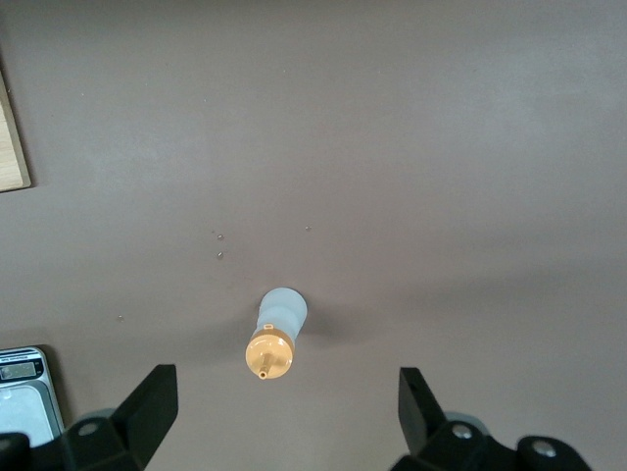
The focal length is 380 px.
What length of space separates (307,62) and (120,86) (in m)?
0.268

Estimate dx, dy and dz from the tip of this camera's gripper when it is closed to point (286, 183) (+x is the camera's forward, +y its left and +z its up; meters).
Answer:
(0.386, 0.032, 0.138)

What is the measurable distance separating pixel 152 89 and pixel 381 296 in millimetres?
448

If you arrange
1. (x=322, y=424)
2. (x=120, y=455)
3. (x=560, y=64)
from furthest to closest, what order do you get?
1. (x=322, y=424)
2. (x=560, y=64)
3. (x=120, y=455)

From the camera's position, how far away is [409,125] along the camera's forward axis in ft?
1.753

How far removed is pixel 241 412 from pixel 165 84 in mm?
512

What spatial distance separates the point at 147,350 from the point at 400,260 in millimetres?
418

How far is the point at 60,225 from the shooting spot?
56.7 centimetres

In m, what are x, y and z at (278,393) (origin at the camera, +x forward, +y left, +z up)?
(0.601, 0.059, -0.249)

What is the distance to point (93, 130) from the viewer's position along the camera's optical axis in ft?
1.786

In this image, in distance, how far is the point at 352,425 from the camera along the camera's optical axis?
0.607m

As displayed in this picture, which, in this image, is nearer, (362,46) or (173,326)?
(362,46)

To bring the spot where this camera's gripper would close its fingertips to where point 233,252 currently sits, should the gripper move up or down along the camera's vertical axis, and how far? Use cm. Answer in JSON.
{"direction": "up", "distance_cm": 3.7}

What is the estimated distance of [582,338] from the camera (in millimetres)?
577

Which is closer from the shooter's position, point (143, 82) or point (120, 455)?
point (120, 455)

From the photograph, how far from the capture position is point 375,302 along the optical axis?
575 mm

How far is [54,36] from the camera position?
0.526 meters

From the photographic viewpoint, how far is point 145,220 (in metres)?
0.563

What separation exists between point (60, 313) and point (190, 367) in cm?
22.0

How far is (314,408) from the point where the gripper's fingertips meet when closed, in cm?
49.0

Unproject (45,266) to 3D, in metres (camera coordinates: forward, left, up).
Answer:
(0.577, 0.415, -0.045)

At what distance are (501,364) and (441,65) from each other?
45.5 centimetres

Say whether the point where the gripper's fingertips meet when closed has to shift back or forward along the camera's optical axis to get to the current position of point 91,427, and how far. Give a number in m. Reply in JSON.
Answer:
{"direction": "back", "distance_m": 0.057}

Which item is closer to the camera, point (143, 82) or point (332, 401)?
point (143, 82)

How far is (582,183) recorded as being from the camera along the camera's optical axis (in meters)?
0.542

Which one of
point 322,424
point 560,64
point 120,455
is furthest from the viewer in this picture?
point 322,424

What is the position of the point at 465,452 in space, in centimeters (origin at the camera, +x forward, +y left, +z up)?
(9.6, -3.8, -5.5)
